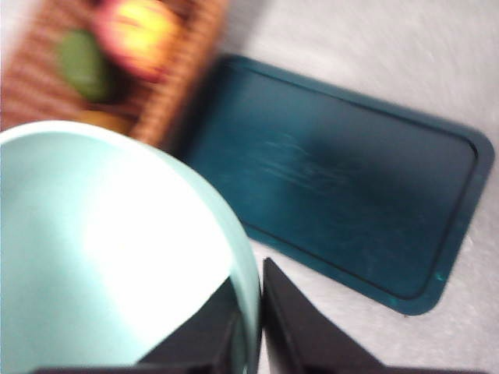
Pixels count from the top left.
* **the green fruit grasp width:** 0.04 m
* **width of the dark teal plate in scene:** 0.16 m
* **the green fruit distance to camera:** 0.34 m
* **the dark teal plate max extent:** 0.27 m
